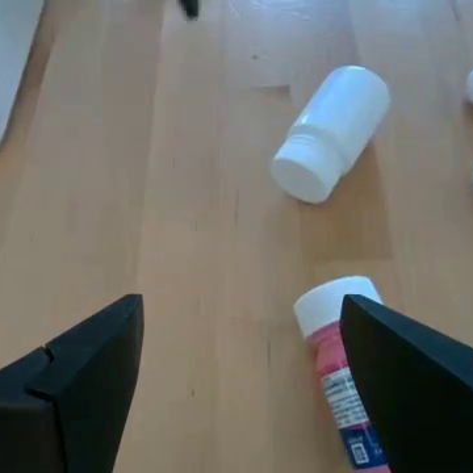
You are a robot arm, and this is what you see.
Measured end to end, the bottle near 342,113 is approximately 0.081 metres.
The estimated depth of the white cap near 319,302 from the camera is 0.193 metres.
In camera coordinates, the bottle near 342,113 has a depth of 0.231 metres.
The bottle near 342,113 measures 0.040 metres across.
